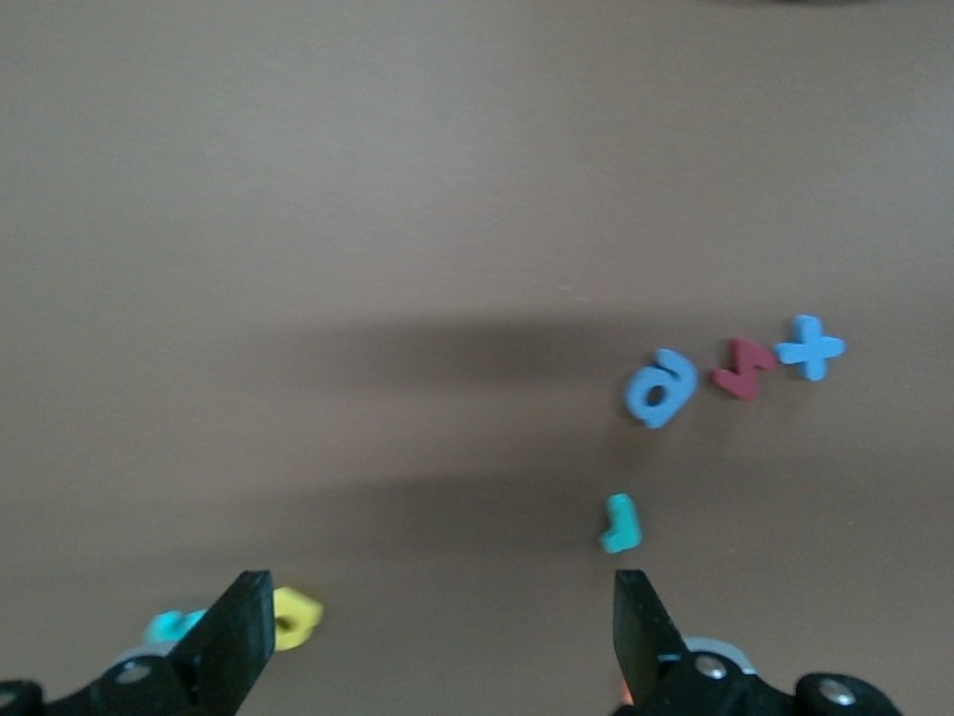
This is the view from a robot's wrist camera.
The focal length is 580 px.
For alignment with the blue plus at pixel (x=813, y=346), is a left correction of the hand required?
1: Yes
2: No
2

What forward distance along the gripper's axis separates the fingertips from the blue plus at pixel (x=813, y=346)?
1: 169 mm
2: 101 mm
2

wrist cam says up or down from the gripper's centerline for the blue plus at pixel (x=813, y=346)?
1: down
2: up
2

